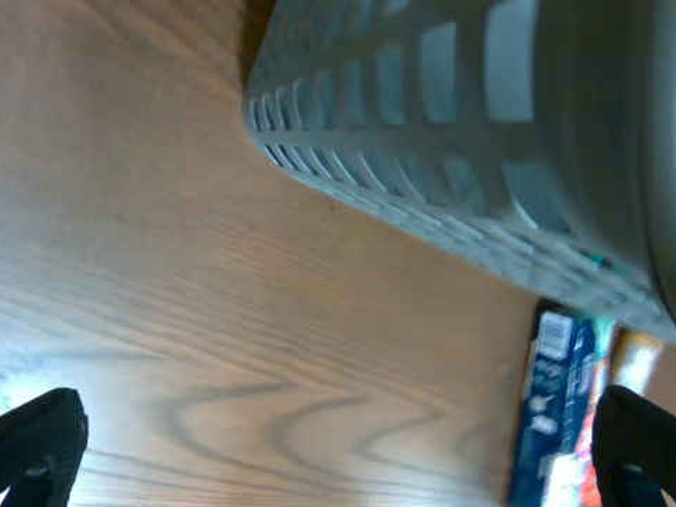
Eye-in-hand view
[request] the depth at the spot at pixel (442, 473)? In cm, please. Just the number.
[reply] 50.5
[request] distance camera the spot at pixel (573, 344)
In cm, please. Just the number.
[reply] 50.5
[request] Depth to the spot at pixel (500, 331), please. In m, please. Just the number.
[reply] 0.517
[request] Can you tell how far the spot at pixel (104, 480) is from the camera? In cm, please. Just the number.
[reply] 29.8
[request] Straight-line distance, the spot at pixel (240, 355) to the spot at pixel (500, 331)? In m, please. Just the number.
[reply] 0.308
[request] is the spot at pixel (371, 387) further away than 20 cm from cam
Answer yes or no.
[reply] yes
